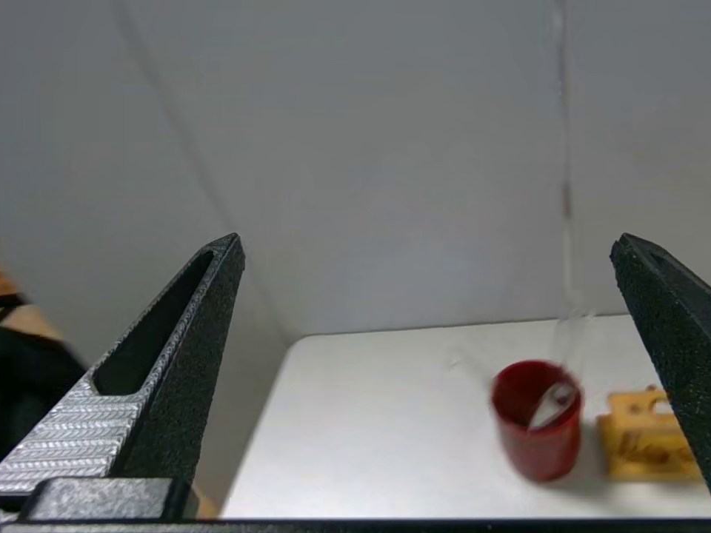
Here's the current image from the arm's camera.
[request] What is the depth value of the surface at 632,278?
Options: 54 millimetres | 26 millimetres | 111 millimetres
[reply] 111 millimetres
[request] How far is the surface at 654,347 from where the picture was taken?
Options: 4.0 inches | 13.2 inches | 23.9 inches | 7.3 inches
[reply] 4.0 inches
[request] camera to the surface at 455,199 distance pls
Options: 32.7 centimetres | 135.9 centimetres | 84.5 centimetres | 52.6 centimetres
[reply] 52.6 centimetres
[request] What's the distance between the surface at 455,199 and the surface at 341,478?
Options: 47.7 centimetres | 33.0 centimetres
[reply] 33.0 centimetres
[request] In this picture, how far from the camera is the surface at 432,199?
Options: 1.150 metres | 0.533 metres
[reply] 0.533 metres
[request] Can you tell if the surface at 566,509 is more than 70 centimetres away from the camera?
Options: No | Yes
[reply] No
